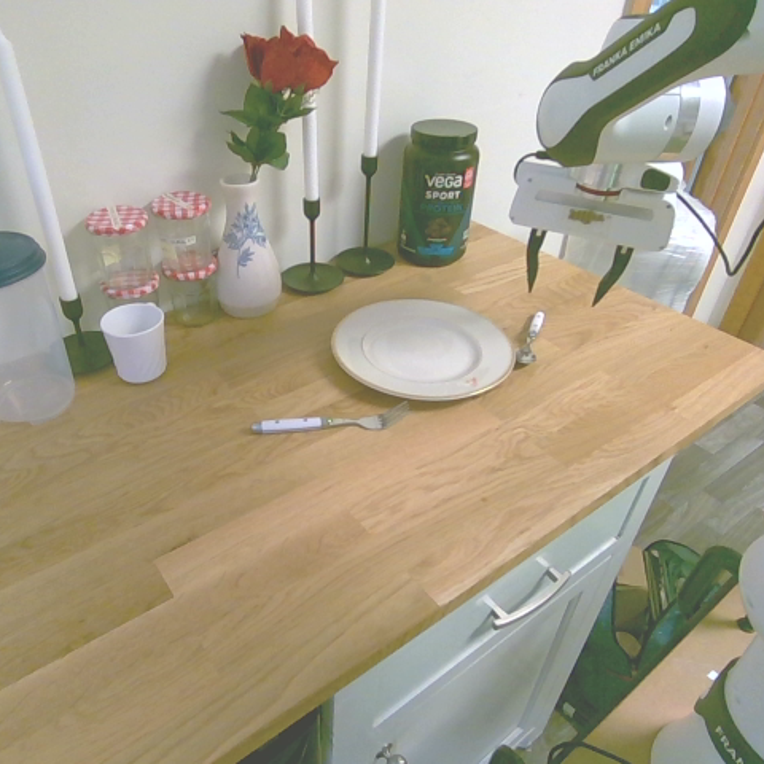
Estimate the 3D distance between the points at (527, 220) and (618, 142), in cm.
21.4
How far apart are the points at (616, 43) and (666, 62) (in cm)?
6.7
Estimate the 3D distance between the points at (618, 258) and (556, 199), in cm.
11.2
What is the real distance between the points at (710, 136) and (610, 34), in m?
0.161
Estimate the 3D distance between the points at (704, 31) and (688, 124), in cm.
16.8
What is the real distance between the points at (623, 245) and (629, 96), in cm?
30.3
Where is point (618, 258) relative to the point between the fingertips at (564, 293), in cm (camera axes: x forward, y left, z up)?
-7.1, -4.0, 3.5
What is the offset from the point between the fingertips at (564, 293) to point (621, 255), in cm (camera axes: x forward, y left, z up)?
-7.5, -4.2, 3.8
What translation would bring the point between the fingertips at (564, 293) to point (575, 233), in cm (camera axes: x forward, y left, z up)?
-7.2, 1.6, 6.8
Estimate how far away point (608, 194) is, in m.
0.751
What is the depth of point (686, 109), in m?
0.592
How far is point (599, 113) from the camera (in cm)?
56.5
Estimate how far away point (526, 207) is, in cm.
81.2
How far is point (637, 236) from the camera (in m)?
0.772
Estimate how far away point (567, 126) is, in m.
0.602
